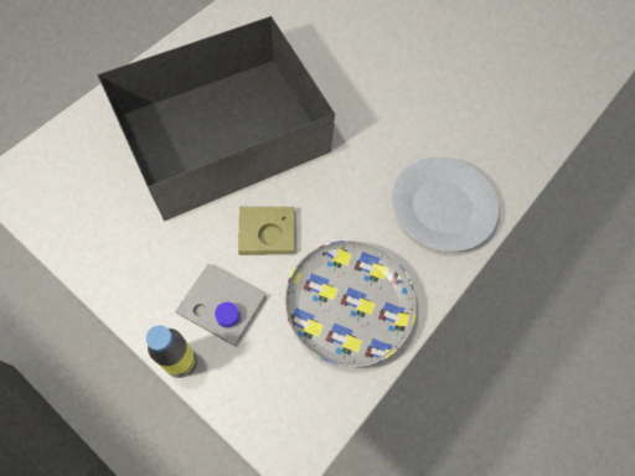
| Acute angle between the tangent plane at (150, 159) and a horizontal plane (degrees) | 0 degrees |
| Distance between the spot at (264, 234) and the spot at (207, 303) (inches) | 5.7in |
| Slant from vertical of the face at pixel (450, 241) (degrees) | 68 degrees |
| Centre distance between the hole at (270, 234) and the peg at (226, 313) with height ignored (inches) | 5.8in |
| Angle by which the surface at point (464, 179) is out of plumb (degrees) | 68 degrees |
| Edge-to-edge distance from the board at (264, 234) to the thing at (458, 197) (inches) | 6.4in |
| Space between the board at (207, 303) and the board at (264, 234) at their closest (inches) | 1.5in |
